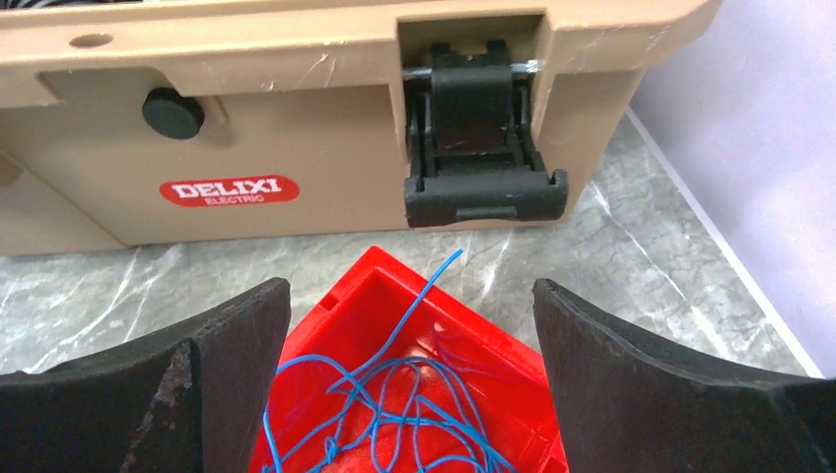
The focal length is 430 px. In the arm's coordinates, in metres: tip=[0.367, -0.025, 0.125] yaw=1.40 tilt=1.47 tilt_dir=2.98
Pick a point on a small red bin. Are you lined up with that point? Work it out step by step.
Small red bin: at (394, 395)
Spot straight below the gripper: (427, 379)
Gap right in the picture ≈ -0.019 m
Gap up in the picture ≈ -0.008 m
Picture right, in the arm's axes = (cos(yaw), sin(yaw)) = (cos(1.40), sin(1.40)) = (0.170, 0.985)
Picture up, in the arm's axes = (-sin(yaw), cos(yaw)) = (-0.985, 0.170)
Move = gap right * picture right + gap up * picture up = -0.019 * (0.170, 0.985) + (-0.008) * (-0.985, 0.170) = (0.005, -0.020) m
Goal = tip + move = (0.367, -0.025) + (0.005, -0.020) = (0.372, -0.045) m
Distance to move = sqrt(0.005^2 + (-0.020)^2) = 0.021 m
Lined up (within 0.02 m)? 0.021 >= 0.02, so no
